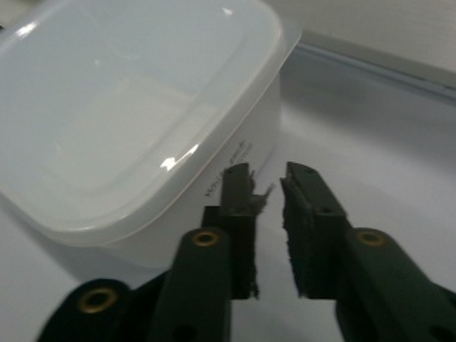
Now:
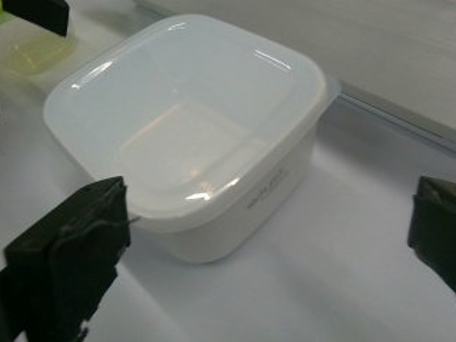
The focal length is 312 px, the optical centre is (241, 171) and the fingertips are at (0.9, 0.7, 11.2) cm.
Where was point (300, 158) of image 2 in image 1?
[265, 125]
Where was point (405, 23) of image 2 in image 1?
out of view
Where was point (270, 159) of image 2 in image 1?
[223, 130]
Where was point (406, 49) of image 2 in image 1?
out of view
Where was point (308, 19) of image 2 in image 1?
out of view
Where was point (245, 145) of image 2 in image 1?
[191, 114]
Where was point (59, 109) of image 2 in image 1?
out of view
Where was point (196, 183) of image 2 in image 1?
[135, 174]
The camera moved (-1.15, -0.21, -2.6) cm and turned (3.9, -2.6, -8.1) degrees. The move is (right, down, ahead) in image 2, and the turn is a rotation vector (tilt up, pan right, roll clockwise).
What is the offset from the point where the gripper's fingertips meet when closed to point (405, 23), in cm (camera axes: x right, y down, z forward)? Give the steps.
In image 1: out of view, so can't triangulate
Depth by eye ≈ 24.1 cm
Right of the camera = (x - centre x) × depth / focal length = (405 - 241) × 24.1 / 312 = 12.7 cm
Down from the camera = (y - centre y) × depth / focal length = (23 - 171) × 24.1 / 312 = -11.4 cm
From the fingertips = (right, down, depth) - fingertips = (12.7, -11.4, 24.1) - (0.9, 0.7, 11.2) = (11.8, -12.1, 12.9) cm
Would closing now pinch that exact spot? no
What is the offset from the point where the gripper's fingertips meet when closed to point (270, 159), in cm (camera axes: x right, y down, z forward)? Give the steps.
In image 1: (223, 130)
Lens distortion: small
Without the rotation = (223, 130) rotated by (-3.9, 2.6, 8.1) degrees = (242, 150)
Disparity in x = 242 - 270 = -28 px
Pixels from centre = 242 - 241 = 1 px
Depth = (focal length × move right - pixels from centre × move ahead) / disparity = (312 × (-1.15) - 1 × (-2.6)) / (-28) = (-358.8 - (-2.6)) / (-28) = -356.2 / (-28) = 12.7 cm
Right of the camera = (x - centre x) × depth / focal length = (270 - 241) × 12.7 / 312 = 1.2 cm
Down from the camera = (y - centre y) × depth / focal length = (159 - 171) × 12.7 / 312 = -0.5 cm
From the fingertips = (right, down, depth) - fingertips = (1.2, -0.5, 12.7) - (0.9, 0.7, 11.2) = (0.3, -1.2, 1.5) cm
Would closing now pinch that exact spot? no
